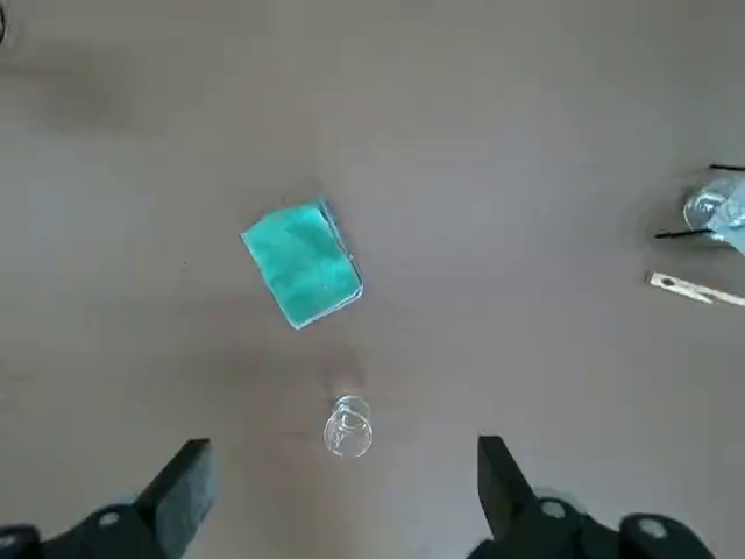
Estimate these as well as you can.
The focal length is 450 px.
Edge to edge, how wide is the green cloth? Roughly is fine. 11 centimeters.
Depth of the green cloth from the viewer? Roughly is fine. 59 centimeters.
